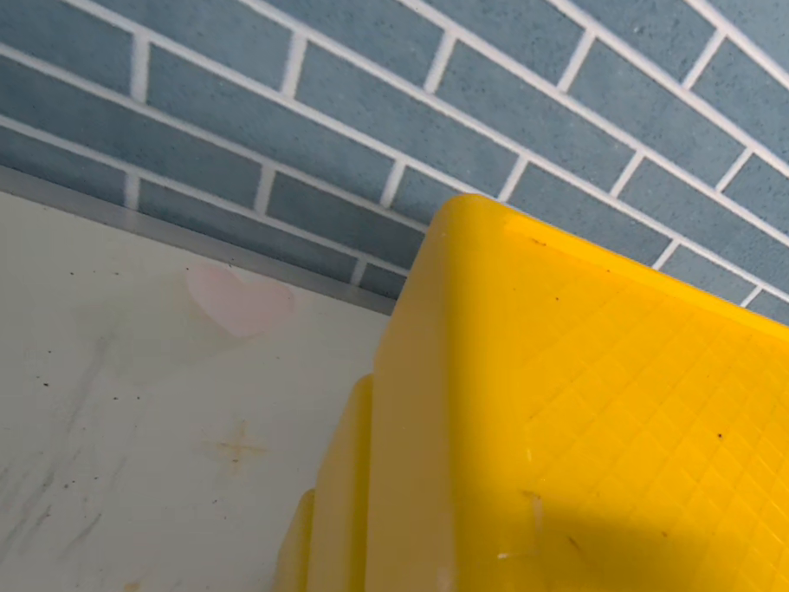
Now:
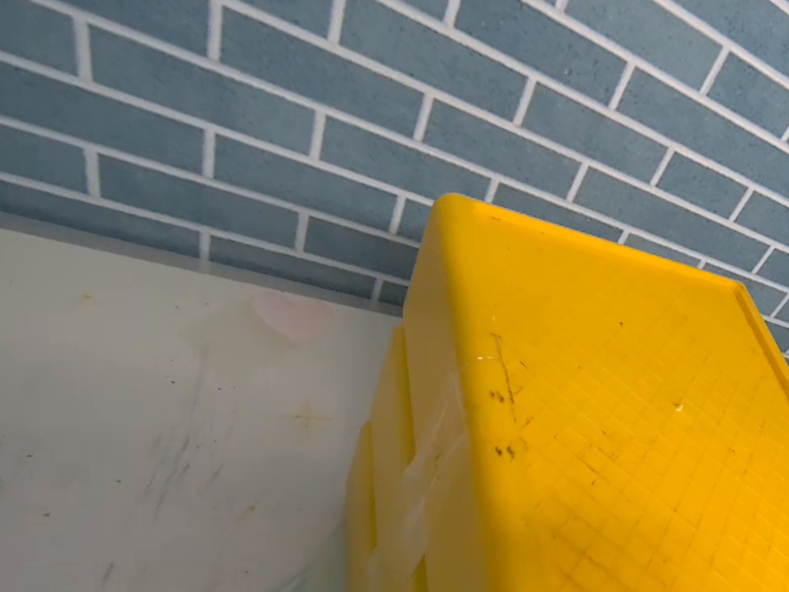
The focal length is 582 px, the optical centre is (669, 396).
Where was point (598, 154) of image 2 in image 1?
[658, 143]
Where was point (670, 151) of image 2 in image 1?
[748, 151]
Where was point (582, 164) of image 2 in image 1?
[636, 152]
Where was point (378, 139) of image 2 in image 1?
[375, 83]
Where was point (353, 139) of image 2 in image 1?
[342, 79]
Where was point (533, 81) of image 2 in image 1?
[591, 35]
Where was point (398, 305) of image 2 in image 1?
[385, 296]
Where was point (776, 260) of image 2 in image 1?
out of view
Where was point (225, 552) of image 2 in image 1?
out of view
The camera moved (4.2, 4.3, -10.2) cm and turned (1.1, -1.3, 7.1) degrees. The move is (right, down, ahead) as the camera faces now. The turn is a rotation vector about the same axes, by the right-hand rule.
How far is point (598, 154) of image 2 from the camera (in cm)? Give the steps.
In image 1: (658, 143)
Lens distortion: small, but non-square pixels can throw off triangulation
Depth ≈ 48.4 cm
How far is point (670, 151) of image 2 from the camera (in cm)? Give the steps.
In image 1: (748, 151)
Lens distortion: small, but non-square pixels can throw off triangulation
Depth ≈ 50.0 cm
